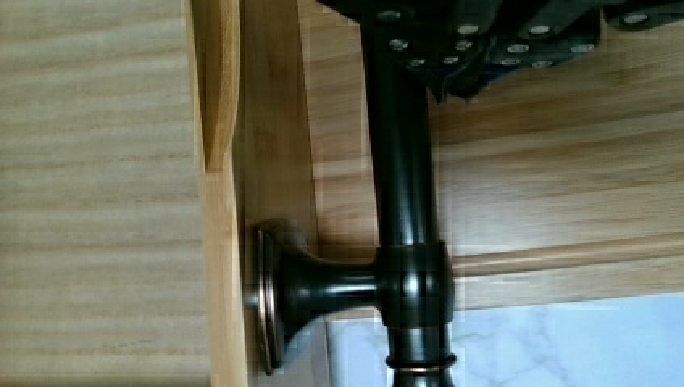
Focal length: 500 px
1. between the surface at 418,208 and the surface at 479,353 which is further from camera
the surface at 479,353
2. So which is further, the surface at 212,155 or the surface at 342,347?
the surface at 342,347
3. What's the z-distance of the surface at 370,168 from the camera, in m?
0.235 m
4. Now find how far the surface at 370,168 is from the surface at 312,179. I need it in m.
0.028 m
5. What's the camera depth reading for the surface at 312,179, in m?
0.238 m
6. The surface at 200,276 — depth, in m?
0.248 m
